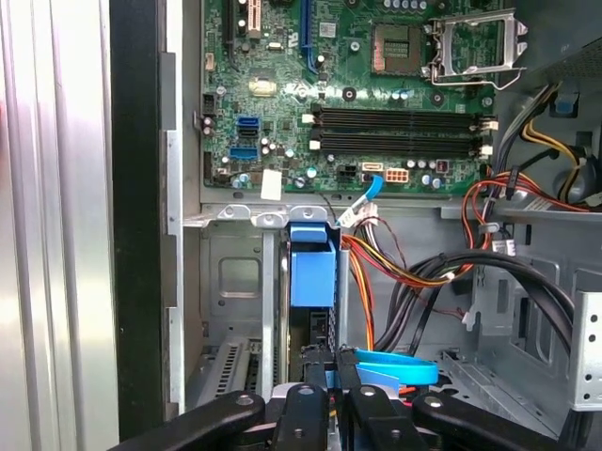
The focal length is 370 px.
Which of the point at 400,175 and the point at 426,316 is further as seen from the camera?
the point at 426,316

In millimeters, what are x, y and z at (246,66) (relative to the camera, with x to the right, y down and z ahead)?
(-45, -136, 307)

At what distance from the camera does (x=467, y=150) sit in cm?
31.7

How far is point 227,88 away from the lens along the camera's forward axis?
307 millimetres

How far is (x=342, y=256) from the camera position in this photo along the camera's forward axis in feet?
0.62

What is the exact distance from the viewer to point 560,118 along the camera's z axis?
0.34 meters

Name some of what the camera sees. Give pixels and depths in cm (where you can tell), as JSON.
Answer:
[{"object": "small white sticker", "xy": [272, 184], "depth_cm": 26.1}, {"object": "light blue flat cable", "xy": [395, 365]}, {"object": "disk", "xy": [312, 267], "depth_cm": 17.8}]

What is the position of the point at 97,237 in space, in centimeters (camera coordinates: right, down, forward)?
(-18.0, 0.6, 32.7)

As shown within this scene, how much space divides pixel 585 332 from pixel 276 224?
0.535ft

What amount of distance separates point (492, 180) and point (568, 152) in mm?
54

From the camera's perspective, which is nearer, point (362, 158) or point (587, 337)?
point (587, 337)

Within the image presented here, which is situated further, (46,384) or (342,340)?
(46,384)

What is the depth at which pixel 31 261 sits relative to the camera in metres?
0.33

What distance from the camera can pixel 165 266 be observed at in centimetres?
16.2

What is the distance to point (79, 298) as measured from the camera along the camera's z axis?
33.1 centimetres

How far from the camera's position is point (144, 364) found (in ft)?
0.53

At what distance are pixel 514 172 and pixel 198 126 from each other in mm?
254

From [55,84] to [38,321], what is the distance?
0.21m
